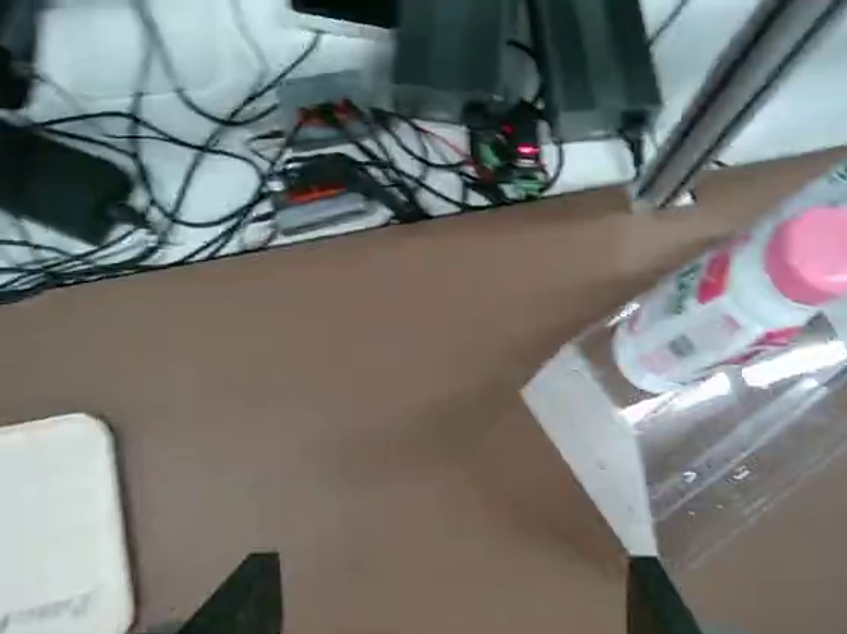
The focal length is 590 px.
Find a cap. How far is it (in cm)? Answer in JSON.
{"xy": [818, 251], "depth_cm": 24.4}
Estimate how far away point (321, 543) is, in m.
0.567
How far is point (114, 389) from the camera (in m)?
0.576
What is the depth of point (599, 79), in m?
0.648
